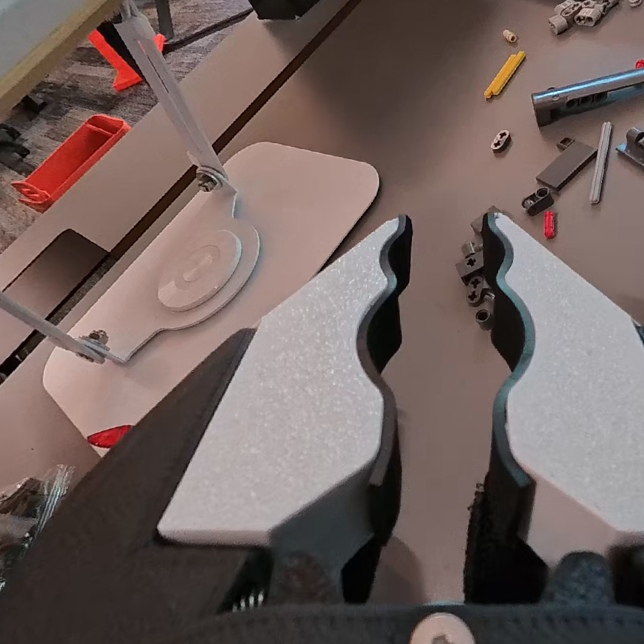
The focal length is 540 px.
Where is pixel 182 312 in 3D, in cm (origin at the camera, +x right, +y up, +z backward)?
(-8.0, 0.8, -36.2)

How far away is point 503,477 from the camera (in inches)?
2.80

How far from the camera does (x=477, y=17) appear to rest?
38.1cm

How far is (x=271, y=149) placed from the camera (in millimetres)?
424

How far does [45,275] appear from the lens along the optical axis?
50.7 cm

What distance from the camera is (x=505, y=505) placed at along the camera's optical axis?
7.2 cm

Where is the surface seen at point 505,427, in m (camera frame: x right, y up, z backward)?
(0.026, -0.015, -0.073)

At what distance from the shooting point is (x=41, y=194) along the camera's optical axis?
2.09 meters

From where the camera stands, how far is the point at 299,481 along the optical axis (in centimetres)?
7.3

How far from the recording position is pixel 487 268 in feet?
0.41

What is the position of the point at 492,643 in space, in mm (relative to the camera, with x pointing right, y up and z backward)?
(16, -30, -50)

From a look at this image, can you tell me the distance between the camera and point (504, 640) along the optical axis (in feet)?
0.16

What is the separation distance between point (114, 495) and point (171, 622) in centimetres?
2.0
